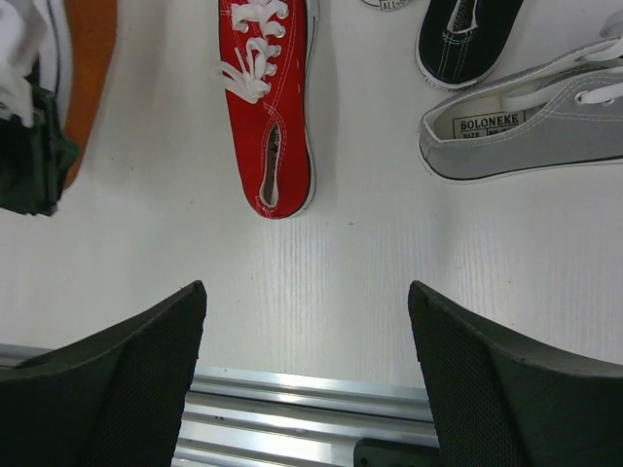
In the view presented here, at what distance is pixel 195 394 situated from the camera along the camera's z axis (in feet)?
1.300

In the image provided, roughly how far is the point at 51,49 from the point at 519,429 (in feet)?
1.295

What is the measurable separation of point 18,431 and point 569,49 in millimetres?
365

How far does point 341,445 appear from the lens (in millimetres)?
349

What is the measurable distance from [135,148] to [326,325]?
0.887 feet

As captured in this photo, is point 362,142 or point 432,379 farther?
point 362,142

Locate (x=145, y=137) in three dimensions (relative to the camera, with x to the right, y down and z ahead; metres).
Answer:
(-0.172, -0.102, 0.396)

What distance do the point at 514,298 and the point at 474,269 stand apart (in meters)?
0.037

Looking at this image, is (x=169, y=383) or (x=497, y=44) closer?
(x=169, y=383)

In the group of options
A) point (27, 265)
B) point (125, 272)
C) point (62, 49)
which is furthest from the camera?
point (27, 265)

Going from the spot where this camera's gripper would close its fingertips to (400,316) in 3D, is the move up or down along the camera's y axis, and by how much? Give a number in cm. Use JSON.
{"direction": "down", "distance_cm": 5.0}

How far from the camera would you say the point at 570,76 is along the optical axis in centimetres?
22.6

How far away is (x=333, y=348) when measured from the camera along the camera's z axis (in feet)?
1.137

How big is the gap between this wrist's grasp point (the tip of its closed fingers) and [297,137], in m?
0.174

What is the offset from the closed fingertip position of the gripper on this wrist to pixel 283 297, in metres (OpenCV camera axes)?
(-0.023, 0.038, 0.209)

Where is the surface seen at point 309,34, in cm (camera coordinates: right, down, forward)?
(-0.1, -16.9, 31.8)

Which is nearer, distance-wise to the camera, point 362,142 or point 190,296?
point 190,296

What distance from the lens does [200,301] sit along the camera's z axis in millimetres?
138

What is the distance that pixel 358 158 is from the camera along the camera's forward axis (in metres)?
0.330

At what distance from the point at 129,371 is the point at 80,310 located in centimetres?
42.0

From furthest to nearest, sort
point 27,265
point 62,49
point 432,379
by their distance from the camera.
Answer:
point 27,265, point 62,49, point 432,379

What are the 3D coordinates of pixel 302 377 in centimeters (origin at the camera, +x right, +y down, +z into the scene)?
(-0.7, 13.5, 35.7)

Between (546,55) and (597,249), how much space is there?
150 mm

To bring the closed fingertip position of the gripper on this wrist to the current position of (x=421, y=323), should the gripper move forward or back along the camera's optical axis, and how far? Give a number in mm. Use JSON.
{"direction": "back", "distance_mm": 22}

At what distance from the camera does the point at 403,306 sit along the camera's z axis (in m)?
0.325

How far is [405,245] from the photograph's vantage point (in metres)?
0.322

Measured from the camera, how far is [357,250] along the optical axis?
33.5 centimetres
